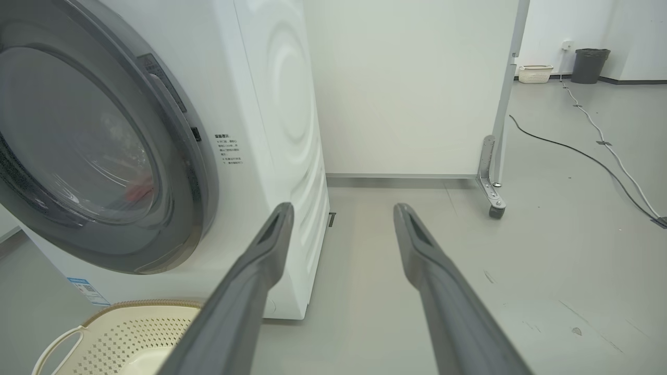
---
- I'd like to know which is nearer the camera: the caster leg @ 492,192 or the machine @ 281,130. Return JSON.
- {"value": "machine"}
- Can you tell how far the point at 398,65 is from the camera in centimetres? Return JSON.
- {"value_cm": 80.0}
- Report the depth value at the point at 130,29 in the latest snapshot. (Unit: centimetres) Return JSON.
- {"value_cm": 28.2}
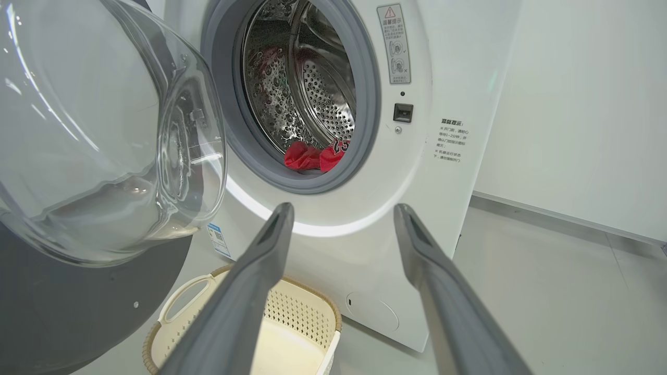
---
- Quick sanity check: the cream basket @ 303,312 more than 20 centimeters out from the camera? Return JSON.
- {"value": true}
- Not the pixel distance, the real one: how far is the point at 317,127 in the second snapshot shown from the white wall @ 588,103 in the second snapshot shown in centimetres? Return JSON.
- {"value_cm": 72.7}
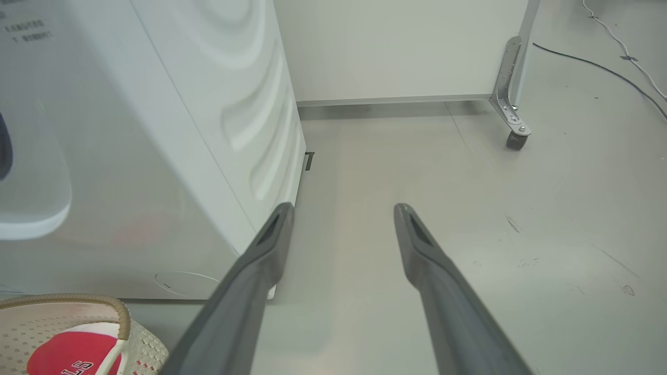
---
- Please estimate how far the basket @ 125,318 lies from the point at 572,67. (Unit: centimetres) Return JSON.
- {"value_cm": 159.0}
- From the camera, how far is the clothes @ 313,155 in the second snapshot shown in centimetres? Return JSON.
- {"value_cm": 51.7}
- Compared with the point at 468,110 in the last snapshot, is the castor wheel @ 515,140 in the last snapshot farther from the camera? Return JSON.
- {"value": false}
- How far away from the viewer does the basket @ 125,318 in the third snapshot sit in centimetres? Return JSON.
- {"value_cm": 30.1}
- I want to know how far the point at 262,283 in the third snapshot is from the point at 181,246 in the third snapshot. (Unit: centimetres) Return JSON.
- {"value_cm": 28.7}
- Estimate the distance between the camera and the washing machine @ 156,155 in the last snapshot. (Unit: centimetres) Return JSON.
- {"value_cm": 21.0}
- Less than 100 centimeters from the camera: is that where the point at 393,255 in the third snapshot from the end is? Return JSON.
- {"value": true}
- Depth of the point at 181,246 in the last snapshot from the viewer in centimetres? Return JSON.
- {"value_cm": 31.0}
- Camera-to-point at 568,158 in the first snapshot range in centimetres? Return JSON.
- {"value_cm": 114.3}
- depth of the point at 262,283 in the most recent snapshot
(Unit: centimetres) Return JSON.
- {"value_cm": 7.7}
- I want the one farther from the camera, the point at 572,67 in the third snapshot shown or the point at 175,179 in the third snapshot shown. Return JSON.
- {"value": "point at 572,67 in the third snapshot shown"}
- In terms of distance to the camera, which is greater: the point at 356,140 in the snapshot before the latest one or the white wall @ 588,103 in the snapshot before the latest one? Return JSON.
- {"value": "white wall @ 588,103 in the snapshot before the latest one"}
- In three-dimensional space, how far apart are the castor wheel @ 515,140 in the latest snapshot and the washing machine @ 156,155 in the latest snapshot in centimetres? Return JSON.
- {"value_cm": 77.1}
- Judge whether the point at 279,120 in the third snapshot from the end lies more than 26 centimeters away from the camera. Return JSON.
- {"value": true}
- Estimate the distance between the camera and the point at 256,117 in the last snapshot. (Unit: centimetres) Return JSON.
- {"value_cm": 39.4}
